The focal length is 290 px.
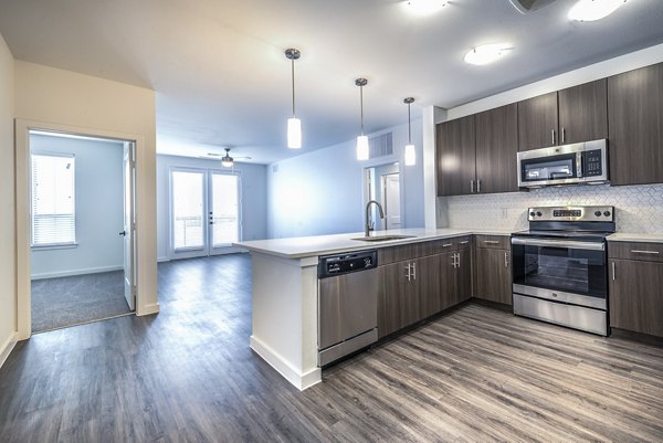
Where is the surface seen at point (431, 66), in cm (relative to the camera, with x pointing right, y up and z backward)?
(100, 155, -296)

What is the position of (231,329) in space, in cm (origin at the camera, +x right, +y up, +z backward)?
(-100, -108, -294)

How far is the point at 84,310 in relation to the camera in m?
3.57

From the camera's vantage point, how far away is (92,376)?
6.95ft

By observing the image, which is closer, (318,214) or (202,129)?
(202,129)

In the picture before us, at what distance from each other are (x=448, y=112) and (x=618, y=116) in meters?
1.98

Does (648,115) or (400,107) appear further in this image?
(400,107)

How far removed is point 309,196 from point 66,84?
4729 millimetres

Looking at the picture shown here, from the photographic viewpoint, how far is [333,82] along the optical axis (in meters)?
3.25

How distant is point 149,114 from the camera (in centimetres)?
342

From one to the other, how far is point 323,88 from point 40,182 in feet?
17.7

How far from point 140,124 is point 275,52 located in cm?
188

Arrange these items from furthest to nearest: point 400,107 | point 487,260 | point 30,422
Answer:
point 400,107, point 487,260, point 30,422

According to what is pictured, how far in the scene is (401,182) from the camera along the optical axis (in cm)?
494

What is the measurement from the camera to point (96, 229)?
580 centimetres

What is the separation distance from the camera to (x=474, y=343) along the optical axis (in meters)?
2.57

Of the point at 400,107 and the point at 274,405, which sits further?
the point at 400,107

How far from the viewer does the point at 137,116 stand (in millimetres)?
3336

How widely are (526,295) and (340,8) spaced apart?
10.4 feet

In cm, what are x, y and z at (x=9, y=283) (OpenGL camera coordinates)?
(-283, -54, -258)

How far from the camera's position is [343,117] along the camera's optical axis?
450 cm

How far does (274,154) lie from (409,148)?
15.3ft

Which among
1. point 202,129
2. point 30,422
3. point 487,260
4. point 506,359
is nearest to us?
point 30,422
